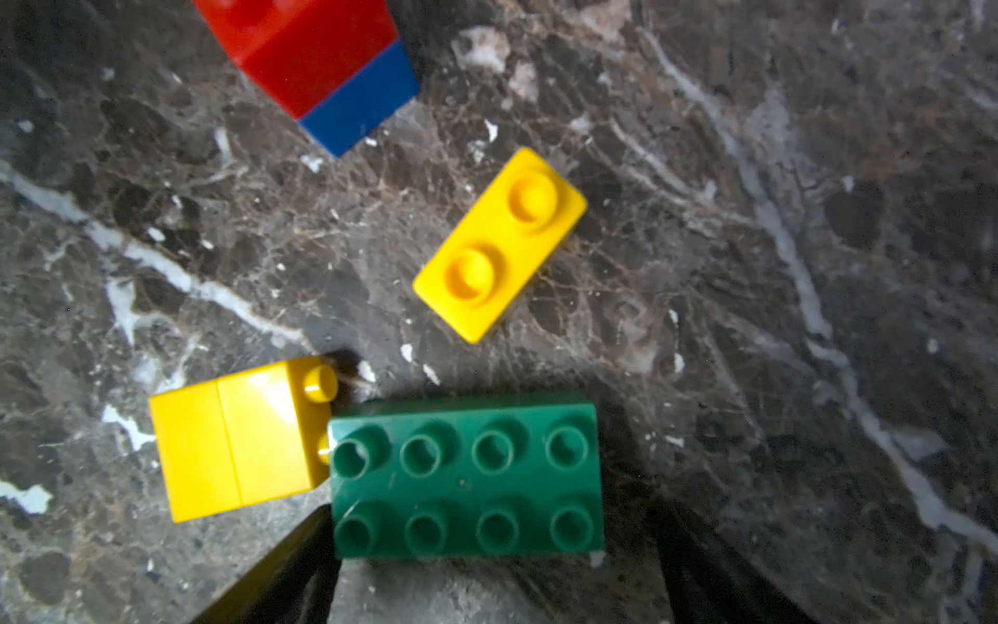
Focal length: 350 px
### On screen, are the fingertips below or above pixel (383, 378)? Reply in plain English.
In the photo, the fingertips are below pixel (383, 378).

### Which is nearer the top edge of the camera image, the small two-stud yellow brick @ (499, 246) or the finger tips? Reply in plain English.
The small two-stud yellow brick @ (499, 246) is nearer the top of the camera image than the finger tips.

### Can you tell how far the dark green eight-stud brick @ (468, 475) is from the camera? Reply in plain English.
The depth at the dark green eight-stud brick @ (468, 475) is 81 mm.

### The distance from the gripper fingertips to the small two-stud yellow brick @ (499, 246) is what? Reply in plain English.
The straight-line distance between the gripper tips and the small two-stud yellow brick @ (499, 246) is 71 mm.

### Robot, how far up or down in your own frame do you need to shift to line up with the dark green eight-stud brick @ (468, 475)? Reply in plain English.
In the end effector frame, the vertical misalignment between the approach axis and the dark green eight-stud brick @ (468, 475) is 22 mm up.

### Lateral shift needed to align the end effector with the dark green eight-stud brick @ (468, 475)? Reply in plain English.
For the fingers to line up with the dark green eight-stud brick @ (468, 475), the hand should shift 6 mm to the left.

